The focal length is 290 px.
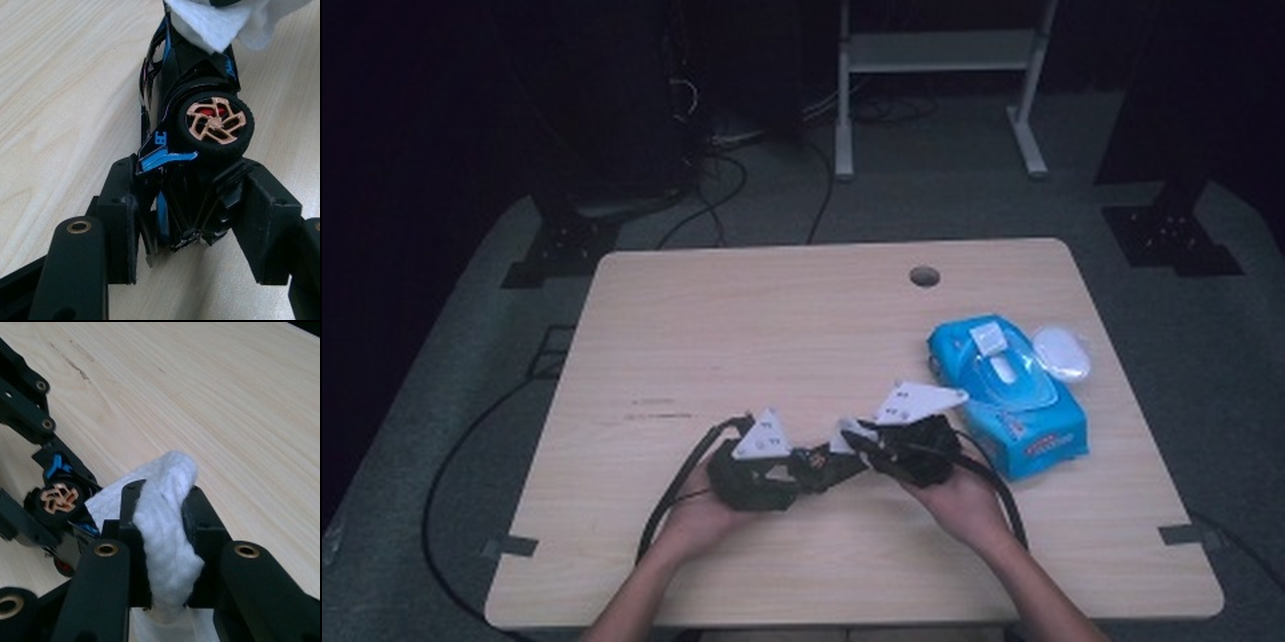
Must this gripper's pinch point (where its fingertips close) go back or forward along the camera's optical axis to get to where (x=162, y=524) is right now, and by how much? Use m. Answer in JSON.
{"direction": "back", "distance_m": 0.034}

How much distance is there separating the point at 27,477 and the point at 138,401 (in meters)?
0.133

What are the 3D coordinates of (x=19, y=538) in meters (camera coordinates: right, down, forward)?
(-0.069, 0.028, 0.135)

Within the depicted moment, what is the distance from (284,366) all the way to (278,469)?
0.592 ft

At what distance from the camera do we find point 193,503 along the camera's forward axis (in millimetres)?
89

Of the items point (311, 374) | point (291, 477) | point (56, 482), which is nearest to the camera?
point (56, 482)

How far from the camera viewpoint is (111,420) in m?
0.263

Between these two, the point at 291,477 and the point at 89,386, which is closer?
the point at 291,477

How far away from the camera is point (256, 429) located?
0.282m

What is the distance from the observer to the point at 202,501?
0.296ft

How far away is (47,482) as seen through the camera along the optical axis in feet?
0.444

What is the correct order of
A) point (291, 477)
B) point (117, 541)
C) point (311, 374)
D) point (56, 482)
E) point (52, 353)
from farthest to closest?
point (311, 374) → point (52, 353) → point (291, 477) → point (56, 482) → point (117, 541)

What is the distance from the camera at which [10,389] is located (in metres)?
0.138

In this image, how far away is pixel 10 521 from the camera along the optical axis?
0.413ft

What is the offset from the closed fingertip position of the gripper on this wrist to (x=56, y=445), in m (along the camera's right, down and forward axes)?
(-0.052, -0.026, 0.036)

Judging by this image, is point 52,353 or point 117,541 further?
point 52,353

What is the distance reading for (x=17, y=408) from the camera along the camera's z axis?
0.459 feet

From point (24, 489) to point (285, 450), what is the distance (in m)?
0.221

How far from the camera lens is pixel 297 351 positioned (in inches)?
15.60

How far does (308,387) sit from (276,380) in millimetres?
35

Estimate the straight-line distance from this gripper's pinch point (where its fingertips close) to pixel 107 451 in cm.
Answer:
13.5

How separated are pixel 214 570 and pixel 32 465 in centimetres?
18.4

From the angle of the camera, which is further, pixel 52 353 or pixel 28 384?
pixel 52 353

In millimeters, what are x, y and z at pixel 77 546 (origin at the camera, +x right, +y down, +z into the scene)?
(-39, 31, 135)

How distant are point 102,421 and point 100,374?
7.7cm

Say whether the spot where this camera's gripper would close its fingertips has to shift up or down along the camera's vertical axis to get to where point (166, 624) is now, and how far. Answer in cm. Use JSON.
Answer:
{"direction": "down", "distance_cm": 3.5}

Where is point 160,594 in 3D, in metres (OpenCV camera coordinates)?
(0.000, 0.030, 0.076)
